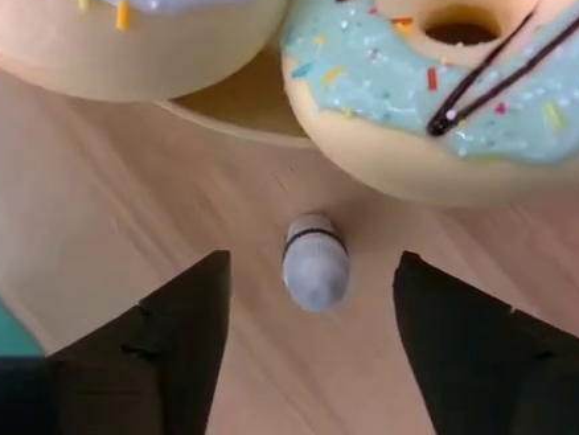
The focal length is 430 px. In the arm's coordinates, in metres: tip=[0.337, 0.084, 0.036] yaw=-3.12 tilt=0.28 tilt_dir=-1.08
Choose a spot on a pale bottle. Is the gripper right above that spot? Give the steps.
Pale bottle: at (315, 259)
Spot straight below the gripper: (320, 274)
Gap right in the image ≈ -0.002 m
Gap up in the image ≈ 0.004 m
Image right, in the arm's axes = (cos(yaw), sin(yaw)) = (cos(-3.12), sin(-3.12)) = (-1.000, -0.022)
Image up, in the arm's axes = (-sin(yaw), cos(yaw)) = (0.022, -1.000)
Move = gap right × image right + gap up × image up = -0.002 × (-1.000, -0.022) + 0.004 × (0.022, -1.000) = (0.002, -0.004) m
New position = tip + move = (0.337, 0.084) + (0.002, -0.004) = (0.339, 0.080) m
Distance to move = √(0.002² + (-0.004)²) = 0.004 m
Lined up (within 0.02 m)? 0.004 < 0.02, so yes
